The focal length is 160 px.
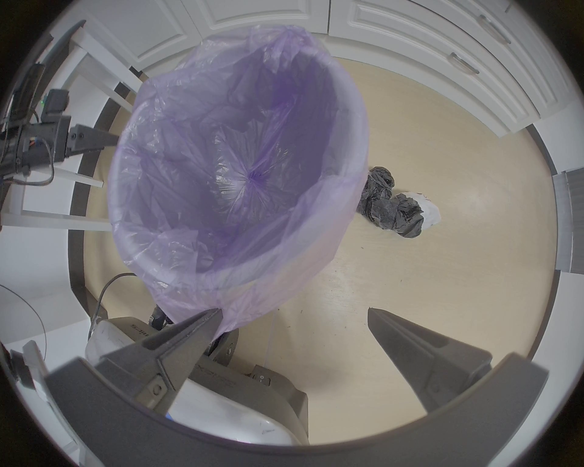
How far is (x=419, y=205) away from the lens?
0.228 m

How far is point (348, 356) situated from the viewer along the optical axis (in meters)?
0.310

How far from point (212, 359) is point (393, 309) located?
37.4 cm

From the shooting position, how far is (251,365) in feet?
1.077

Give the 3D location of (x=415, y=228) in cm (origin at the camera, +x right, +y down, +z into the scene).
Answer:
(22.3, -1.0, 24.0)

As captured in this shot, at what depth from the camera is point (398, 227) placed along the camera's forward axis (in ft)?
0.822

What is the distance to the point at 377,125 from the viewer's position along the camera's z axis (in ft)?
1.034

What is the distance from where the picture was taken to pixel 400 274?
11.96 inches

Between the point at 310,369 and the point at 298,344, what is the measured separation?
0.282ft

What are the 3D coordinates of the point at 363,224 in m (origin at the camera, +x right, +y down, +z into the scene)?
(0.151, -0.019, 0.313)

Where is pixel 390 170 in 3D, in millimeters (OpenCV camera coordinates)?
(227, -145, 311)

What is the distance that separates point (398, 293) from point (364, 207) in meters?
0.216

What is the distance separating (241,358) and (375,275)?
1.272 ft

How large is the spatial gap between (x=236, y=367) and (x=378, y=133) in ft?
2.304

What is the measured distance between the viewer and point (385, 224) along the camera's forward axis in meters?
0.258

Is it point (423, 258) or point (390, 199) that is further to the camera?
point (423, 258)

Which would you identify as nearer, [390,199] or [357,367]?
[390,199]

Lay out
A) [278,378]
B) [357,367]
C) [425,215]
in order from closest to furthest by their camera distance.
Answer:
[425,215] < [278,378] < [357,367]

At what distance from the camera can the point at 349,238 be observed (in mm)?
316

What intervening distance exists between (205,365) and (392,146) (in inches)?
21.94

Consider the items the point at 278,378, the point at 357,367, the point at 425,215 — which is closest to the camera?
the point at 425,215

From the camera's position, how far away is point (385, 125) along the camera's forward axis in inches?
12.26

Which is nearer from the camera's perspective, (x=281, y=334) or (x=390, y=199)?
(x=390, y=199)
